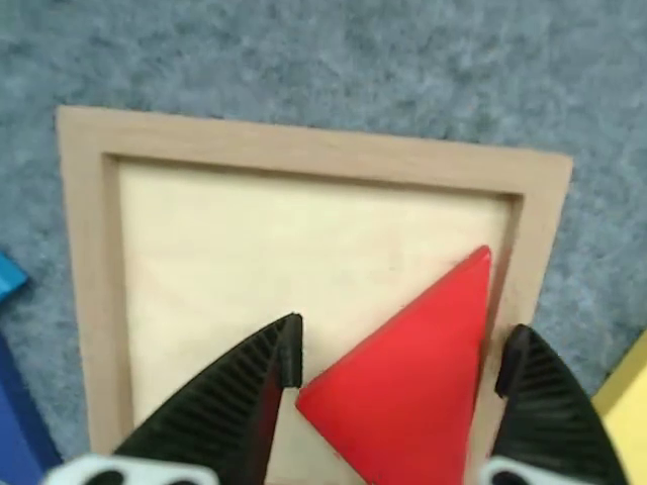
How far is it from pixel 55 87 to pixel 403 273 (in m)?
0.10

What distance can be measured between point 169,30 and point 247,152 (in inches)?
1.38

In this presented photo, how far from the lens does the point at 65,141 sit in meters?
0.11

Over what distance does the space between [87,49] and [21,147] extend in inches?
1.29

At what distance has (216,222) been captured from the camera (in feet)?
0.40

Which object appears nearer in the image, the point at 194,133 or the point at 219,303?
the point at 194,133

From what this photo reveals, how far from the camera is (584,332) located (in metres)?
0.13

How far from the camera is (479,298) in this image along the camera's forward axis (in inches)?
4.60

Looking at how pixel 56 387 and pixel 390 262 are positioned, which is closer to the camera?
pixel 390 262

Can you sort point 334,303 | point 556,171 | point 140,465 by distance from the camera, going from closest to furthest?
point 140,465 < point 556,171 < point 334,303

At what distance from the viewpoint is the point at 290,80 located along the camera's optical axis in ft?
0.37

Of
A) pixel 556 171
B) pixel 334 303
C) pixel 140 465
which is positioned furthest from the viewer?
pixel 334 303

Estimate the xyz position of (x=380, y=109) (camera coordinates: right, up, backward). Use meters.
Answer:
(0.011, 0.033, -0.114)

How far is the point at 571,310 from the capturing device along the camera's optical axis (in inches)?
5.00

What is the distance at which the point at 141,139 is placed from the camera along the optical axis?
110 millimetres

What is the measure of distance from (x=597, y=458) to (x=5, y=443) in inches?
6.39

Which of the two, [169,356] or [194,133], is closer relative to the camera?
[194,133]

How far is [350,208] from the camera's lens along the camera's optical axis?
0.391 feet

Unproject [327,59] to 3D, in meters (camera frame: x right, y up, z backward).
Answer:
(-0.002, 0.044, -0.111)

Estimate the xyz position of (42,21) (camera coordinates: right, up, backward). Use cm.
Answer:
(-7.2, 5.4, -11.1)

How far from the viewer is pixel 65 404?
0.15m

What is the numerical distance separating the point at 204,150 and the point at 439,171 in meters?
0.06

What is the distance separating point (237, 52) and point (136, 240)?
57 millimetres
